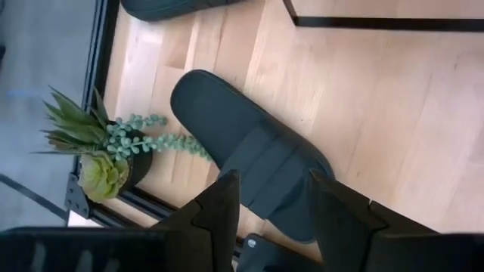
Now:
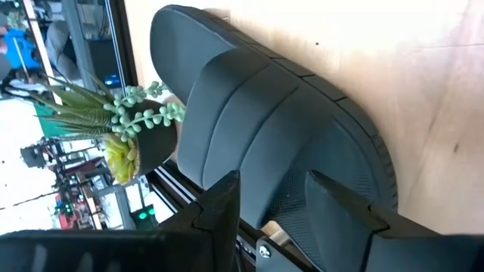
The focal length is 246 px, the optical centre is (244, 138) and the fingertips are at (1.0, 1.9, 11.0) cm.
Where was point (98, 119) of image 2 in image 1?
[96, 136]
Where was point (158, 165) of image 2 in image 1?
[126, 189]
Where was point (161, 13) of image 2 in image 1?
[193, 73]
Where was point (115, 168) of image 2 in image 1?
[97, 185]
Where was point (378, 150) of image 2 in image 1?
[332, 176]
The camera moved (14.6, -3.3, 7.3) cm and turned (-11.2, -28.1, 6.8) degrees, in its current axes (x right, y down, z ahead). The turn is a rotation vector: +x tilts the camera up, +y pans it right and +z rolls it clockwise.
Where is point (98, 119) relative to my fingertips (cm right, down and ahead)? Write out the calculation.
Match in image 1: (96, 136)
Lens distortion: small
Without the rotation = (96, 136) rotated by (11.2, 28.1, -6.8) degrees = (228, 99)
Disparity in x = 228 − 98 = 130 px
Pixels from centre = 228 − 244 = -16 px
Depth = (focal length × move right − pixels from centre × move ahead) / disparity = (246 × 14.6 − (-16) × 7.3) / 130 = (3591.6 − (-116.8)) / 130 = 3708.4 / 130 = 28.5 cm
Right of the camera ≈ -17.1 cm
Down from the camera ≈ -2.3 cm
Offset = (right, down, depth) − fingertips = (-17.1, -2.3, 28.5) − (1.0, 1.9, 11.0) = (-18.1, -4.2, 17.5) cm
Would the fingertips close on that exact spot? no
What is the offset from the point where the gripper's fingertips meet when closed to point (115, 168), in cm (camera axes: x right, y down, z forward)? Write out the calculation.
Match in image 1: (97, 185)
Lens distortion: small
Without the rotation = (97, 185) rotated by (11.2, 28.1, -6.8) degrees = (236, 140)
Disparity in x = 236 − 115 = 121 px
Pixels from centre = 236 − 244 = -8 px
Depth = (focal length × move right − pixels from centre × move ahead) / disparity = (246 × 14.6 − (-8) × 7.3) / 121 = (3591.6 − (-58.4)) / 121 = 3650 / 121 = 30.2 cm
Right of the camera ≈ -16.0 cm
Down from the camera ≈ 3.8 cm
Offset = (right, down, depth) − fingertips = (-16.0, 3.8, 30.2) − (1.0, 1.9, 11.0) = (-17.0, 1.9, 19.2) cm
Would the fingertips close on that exact spot? no
